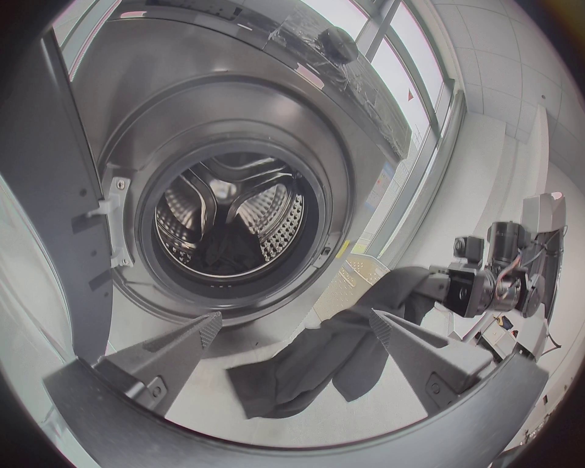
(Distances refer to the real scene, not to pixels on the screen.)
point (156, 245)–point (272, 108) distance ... 254 mm.
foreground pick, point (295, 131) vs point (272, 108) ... Point (272, 108).
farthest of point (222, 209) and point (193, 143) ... Point (222, 209).
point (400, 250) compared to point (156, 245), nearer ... Point (156, 245).
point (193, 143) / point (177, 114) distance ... 39 mm.
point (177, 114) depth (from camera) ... 121 mm.
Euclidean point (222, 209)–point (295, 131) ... 367 mm.
